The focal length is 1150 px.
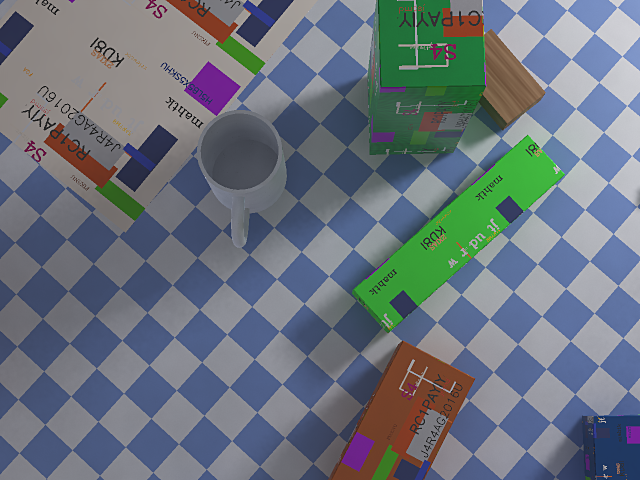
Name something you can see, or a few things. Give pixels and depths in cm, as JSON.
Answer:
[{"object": "block", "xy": [506, 84], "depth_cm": 98.1}, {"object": "box", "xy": [424, 74], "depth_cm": 78.8}]

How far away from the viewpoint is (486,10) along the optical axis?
1018 millimetres

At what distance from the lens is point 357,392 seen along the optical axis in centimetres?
97.2

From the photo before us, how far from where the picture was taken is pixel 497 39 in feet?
3.24

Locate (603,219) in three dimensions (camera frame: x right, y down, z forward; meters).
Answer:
(0.245, -0.018, 0.991)

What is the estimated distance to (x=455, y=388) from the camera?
905 millimetres

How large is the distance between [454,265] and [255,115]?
0.677 ft

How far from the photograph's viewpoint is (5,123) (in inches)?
39.63

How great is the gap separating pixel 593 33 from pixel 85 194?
0.47 metres

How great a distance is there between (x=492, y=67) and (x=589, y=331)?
24.0 cm

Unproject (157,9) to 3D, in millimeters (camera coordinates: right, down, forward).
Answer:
(-145, -205, 1020)

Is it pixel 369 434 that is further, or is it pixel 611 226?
pixel 611 226

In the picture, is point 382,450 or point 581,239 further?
point 581,239

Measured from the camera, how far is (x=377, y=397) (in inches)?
35.59

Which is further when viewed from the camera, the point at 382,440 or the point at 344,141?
the point at 344,141

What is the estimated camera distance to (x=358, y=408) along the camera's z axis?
0.97 meters

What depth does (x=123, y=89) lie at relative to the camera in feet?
3.31

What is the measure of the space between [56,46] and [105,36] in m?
0.04
